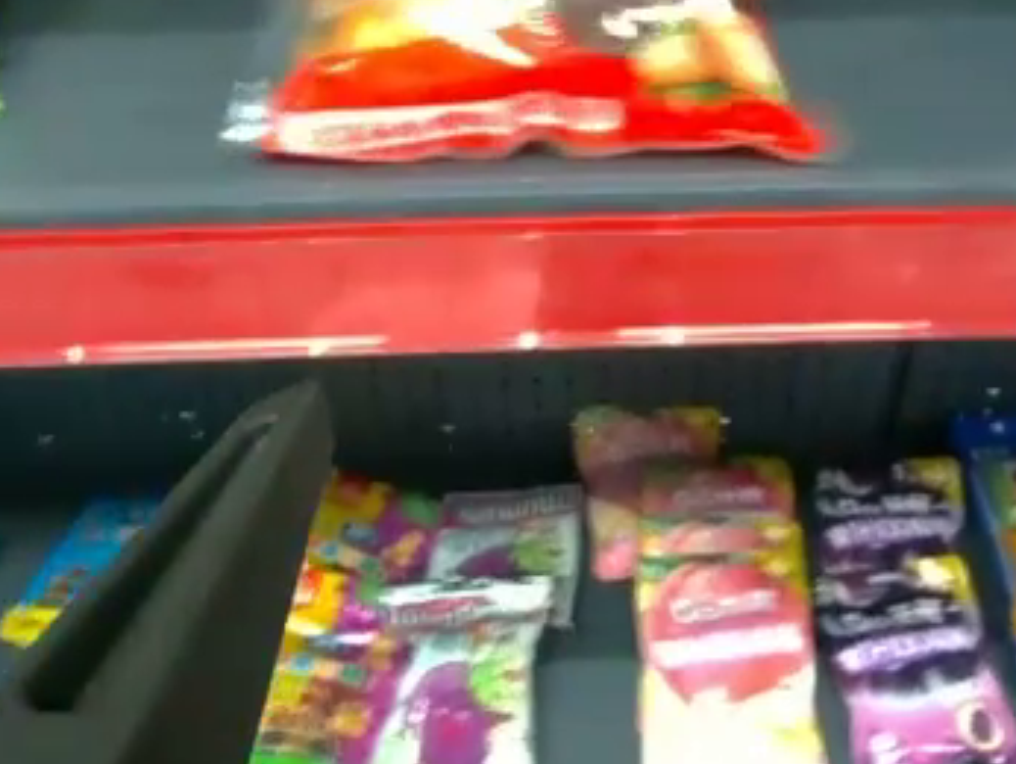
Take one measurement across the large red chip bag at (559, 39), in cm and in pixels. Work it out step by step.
Actual size ≈ 14.9 cm
Endpoints: (300, 39), (764, 39)
Size in pixels = 764 − 300 = 464 px
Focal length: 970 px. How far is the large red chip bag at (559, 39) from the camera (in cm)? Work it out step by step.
Depth = focal length × actual size / size in pixels = 970 × 14.9 / 464 = 31.1 cm
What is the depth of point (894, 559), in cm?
69.1
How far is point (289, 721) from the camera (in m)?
0.602
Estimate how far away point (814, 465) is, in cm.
75.9
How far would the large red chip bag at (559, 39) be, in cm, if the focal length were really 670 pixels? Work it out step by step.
Depth = focal length × actual size / size in pixels = 670 × 14.9 / 464 = 21.5 cm
